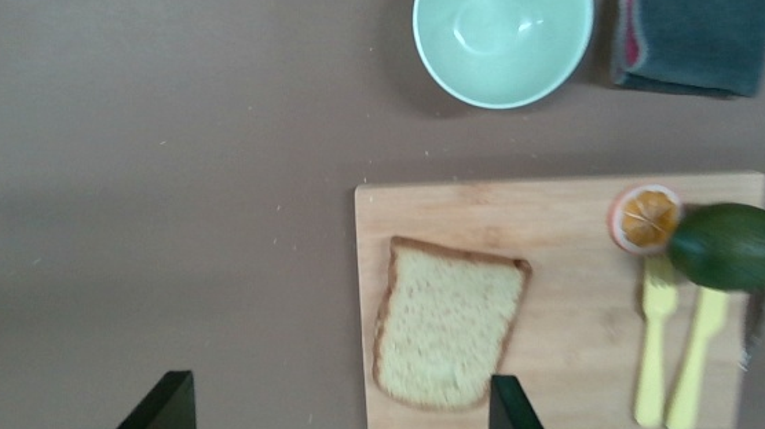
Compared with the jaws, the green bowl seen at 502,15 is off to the right.
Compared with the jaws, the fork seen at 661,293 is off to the right.
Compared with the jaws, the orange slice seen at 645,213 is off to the right.
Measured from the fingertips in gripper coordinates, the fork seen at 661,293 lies 24.5 cm right, 5.3 cm down and 26.8 cm forward.
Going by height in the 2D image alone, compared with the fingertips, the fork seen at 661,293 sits higher.
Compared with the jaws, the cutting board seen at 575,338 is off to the right.
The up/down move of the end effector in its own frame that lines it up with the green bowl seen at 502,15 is 16.6 cm up.
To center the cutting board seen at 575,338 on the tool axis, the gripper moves 18.1 cm right and 9.7 cm down.
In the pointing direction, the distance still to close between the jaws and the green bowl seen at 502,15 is 25.0 cm.
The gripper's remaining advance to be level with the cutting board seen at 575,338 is 28.3 cm.
